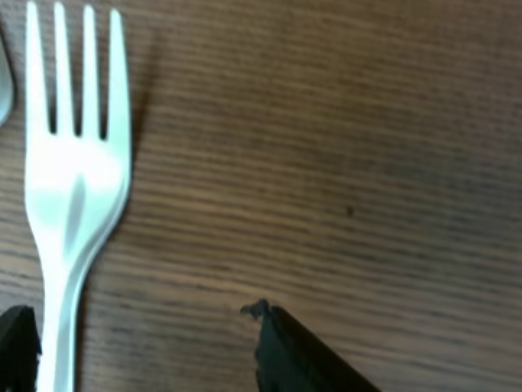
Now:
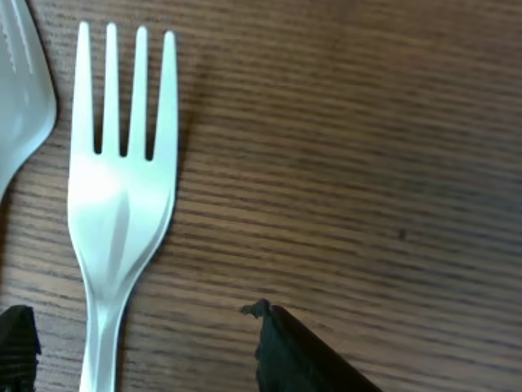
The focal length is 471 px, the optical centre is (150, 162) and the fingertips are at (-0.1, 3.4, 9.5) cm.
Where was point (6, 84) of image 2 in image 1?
out of view
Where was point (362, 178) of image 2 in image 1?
[311, 157]
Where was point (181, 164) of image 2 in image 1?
[135, 144]
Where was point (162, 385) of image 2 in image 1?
[121, 362]
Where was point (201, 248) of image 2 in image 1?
[156, 226]
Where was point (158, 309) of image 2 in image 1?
[115, 286]
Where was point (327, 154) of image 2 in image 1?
[277, 133]
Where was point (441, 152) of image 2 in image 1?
[386, 131]
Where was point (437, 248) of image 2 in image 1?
[384, 224]
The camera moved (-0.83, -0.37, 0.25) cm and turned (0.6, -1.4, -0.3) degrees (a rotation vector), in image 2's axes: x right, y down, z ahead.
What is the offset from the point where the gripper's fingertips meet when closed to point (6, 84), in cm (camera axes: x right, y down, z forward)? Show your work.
Match in image 1: out of view, so can't triangulate
Estimated depth ≈ 11.2 cm
Right of the camera = (x − centre x) × depth / focal length = (6 − 150) × 11.2 / 471 = -3.4 cm
Down from the camera = (y − centre y) × depth / focal length = (84 − 162) × 11.2 / 471 = -1.9 cm
Offset = (right, down, depth) − fingertips = (-3.4, -1.9, 11.2) − (-0.1, 3.4, 9.5) = (-3.3, -5.3, 1.7) cm
Would closing now pinch that exact spot? no
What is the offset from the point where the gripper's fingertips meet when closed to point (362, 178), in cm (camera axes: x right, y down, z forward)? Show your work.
Match in image 1: (311, 157)
Lens distortion: small
With the camera's turn undone = (311, 157) rotated by (-0.6, 1.4, 0.3) degrees = (324, 163)
Shift in x = 324 − 362 = -38 px
Pixels from centre = 324 − 150 = 174 px
Depth = (focal length × move right − pixels from centre × move ahead) / shift = (471 × (-0.83) − 174 × 0.25) / (-38) = (-390.93 − 43.5) / (-38) = -434.43 / (-38) = 11.4 cm
Right of the camera = (x − centre x) × depth / focal length = (362 − 150) × 11.4 / 471 = 5.1 cm
Down from the camera = (y − centre y) × depth / focal length = (178 − 162) × 11.4 / 471 = 0.4 cm
Offset = (right, down, depth) − fingertips = (5.1, 0.4, 11.4) − (-0.1, 3.4, 9.5) = (5.2, -3.0, 1.9) cm
Would closing now pinch that exact spot? no
